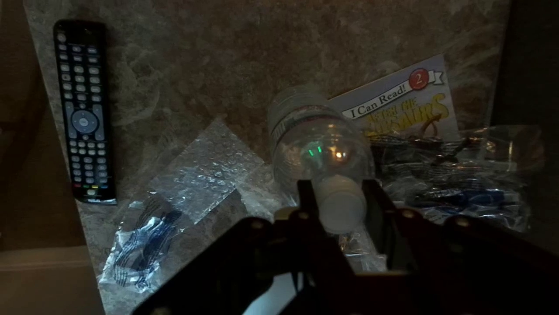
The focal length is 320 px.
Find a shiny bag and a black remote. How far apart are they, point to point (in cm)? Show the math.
Shiny bag: at (463, 193), depth ≈ 38.5 cm
Black remote: at (85, 118), depth ≈ 36.0 cm
Difference across the image ≈ 44.6 cm
Depth difference = 38.5 − 36.0 = 2.5 cm
Straight-line distance = √(difference across the image² + depth difference²) = √(44.6² + 2.5²) = 44.7 cm
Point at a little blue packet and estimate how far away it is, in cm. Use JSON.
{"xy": [148, 249], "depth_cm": 41.0}
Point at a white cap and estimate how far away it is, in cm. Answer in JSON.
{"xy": [343, 210], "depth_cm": 16.1}
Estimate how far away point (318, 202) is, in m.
0.161
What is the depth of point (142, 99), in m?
0.379
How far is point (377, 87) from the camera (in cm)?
39.1
